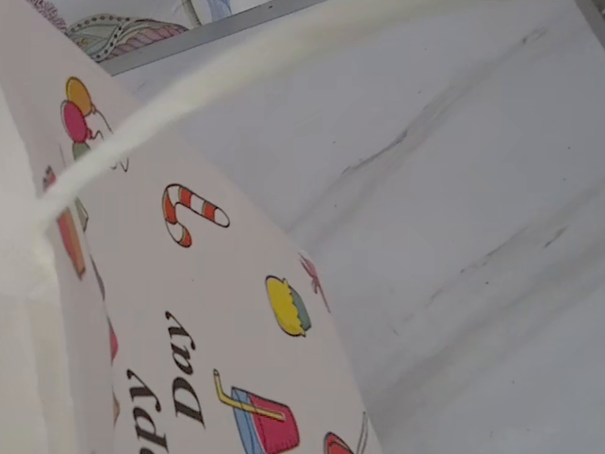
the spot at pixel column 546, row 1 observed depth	512 millimetres
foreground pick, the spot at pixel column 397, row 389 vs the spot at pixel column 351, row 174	The spot at pixel column 397, row 389
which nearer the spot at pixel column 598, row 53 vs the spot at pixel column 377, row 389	The spot at pixel column 377, row 389
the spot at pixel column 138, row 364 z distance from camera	136 millimetres
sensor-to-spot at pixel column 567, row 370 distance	395 millimetres
